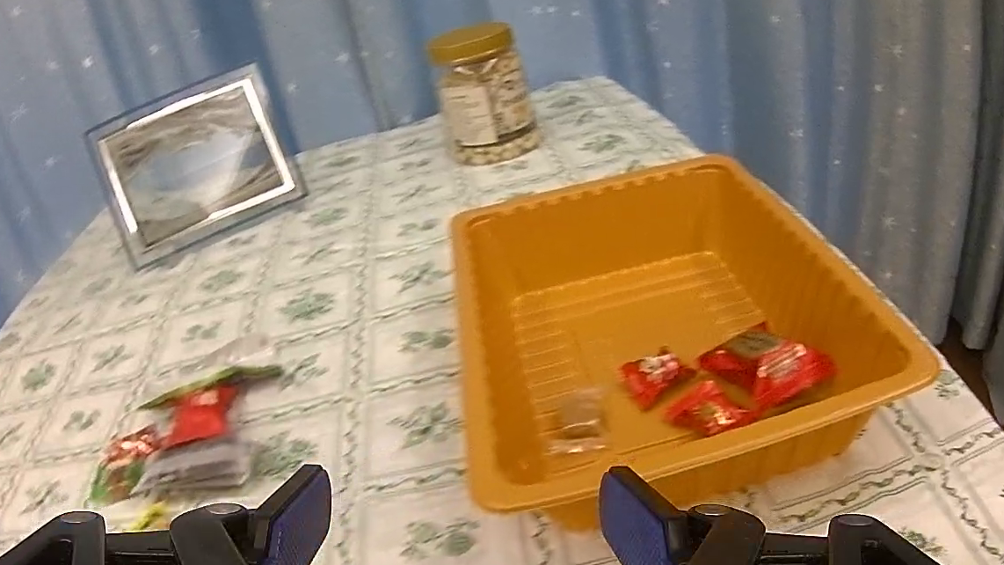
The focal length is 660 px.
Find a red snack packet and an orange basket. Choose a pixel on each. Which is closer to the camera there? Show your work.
Red snack packet: pixel (650, 377), depth ≈ 36.0 cm
Orange basket: pixel (577, 282), depth ≈ 48.1 cm
Depths: 36.0 < 48.1
Answer: red snack packet
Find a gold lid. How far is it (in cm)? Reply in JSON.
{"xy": [469, 43], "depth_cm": 64.6}
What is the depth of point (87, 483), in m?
0.420
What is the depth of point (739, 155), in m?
1.062
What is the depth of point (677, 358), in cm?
35.8
